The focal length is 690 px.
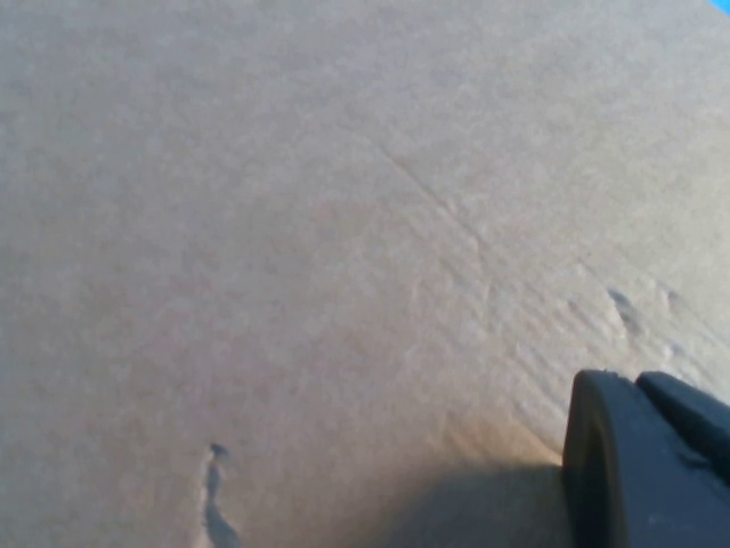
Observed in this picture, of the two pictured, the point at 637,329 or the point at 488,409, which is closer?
the point at 488,409

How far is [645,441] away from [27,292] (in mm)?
104

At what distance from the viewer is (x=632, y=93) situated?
0.204 m

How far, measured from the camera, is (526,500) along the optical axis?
0.396ft

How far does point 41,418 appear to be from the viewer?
0.112 metres

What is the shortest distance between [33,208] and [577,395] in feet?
0.348

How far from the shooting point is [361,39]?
19.1 cm

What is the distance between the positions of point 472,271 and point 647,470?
2.76 inches

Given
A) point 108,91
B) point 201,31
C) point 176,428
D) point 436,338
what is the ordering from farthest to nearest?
point 201,31 → point 108,91 → point 436,338 → point 176,428

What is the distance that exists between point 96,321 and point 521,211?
9.7 cm

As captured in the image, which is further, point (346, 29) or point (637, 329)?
point (346, 29)

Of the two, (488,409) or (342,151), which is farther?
(342,151)

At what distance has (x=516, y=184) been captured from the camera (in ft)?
0.557

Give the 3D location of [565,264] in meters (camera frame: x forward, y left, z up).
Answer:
(0.157, -0.047, 0.004)

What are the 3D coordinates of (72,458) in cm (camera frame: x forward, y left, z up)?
(10.9, 4.5, -2.8)

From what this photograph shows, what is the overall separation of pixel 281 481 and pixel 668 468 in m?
0.059

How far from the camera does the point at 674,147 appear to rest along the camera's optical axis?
193mm

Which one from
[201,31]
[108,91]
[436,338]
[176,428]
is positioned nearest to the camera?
[176,428]

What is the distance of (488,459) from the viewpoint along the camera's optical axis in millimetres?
124

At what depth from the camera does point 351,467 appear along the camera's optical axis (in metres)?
0.118

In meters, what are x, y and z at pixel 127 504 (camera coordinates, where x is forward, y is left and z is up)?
(0.107, 0.035, -0.034)

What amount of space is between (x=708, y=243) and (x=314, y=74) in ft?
0.352

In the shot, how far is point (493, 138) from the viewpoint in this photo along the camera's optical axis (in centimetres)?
17.8
